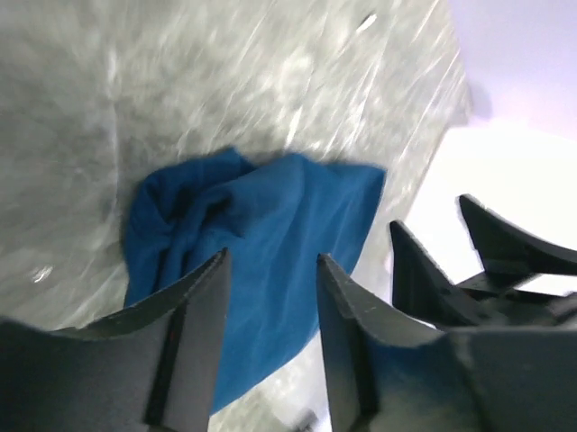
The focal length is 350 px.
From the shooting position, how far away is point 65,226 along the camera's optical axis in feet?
0.467

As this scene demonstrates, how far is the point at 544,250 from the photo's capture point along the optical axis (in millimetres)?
278

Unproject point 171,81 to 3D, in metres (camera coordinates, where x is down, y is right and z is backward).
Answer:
(-0.060, -0.050, -0.152)

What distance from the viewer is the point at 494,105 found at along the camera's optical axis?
0.649 m

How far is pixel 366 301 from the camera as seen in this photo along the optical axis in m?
0.092

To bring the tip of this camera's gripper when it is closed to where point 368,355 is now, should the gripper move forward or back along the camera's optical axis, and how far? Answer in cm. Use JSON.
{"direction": "back", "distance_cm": 8.9}

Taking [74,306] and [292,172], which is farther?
[292,172]

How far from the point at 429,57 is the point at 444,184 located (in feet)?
0.838

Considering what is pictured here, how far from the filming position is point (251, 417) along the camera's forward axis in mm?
445

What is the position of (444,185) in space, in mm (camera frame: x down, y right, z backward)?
(-54, 264, -588)

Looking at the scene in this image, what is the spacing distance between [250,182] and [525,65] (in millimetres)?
443

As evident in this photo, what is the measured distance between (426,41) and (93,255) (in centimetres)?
37.0

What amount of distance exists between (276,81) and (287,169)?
53 mm

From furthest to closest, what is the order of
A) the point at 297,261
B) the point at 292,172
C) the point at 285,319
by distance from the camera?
the point at 285,319
the point at 297,261
the point at 292,172

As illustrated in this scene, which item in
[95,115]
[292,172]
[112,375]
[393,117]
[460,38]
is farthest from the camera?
[460,38]

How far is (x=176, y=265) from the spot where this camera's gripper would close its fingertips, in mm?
53

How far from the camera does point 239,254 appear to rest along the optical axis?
20.9cm

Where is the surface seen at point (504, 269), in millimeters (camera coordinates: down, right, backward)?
(46, 195, -314)

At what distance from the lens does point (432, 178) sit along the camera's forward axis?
23.82 inches

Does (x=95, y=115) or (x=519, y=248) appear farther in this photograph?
(x=519, y=248)

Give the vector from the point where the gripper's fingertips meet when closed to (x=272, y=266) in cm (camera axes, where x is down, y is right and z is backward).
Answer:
(1.8, -0.5, -11.3)

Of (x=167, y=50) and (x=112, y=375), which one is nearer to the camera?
(x=112, y=375)

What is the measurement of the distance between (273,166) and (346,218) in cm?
12.3

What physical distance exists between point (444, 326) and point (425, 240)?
0.367 metres

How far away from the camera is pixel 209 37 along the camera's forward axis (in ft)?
0.518

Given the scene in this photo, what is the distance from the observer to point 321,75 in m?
0.240

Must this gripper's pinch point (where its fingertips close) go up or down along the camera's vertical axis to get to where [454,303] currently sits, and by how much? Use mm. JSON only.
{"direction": "down", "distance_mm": 42}
